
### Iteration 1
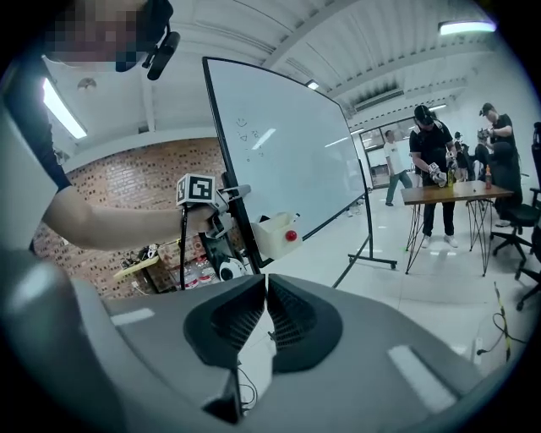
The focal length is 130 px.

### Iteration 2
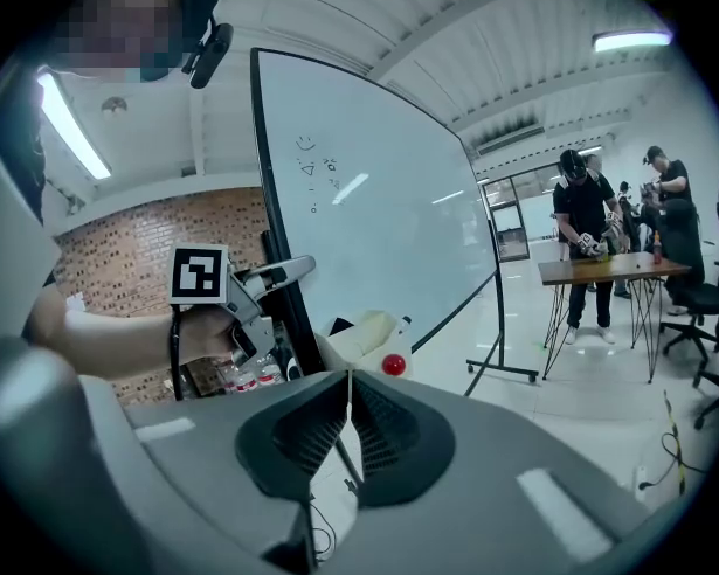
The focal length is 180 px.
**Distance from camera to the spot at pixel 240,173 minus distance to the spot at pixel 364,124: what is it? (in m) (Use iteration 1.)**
-3.17 metres

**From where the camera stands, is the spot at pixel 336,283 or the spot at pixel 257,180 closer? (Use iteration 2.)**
The spot at pixel 336,283

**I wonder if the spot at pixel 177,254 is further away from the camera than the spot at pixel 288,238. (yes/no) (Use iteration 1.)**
Yes

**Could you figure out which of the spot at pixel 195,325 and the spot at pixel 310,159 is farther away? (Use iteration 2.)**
The spot at pixel 310,159

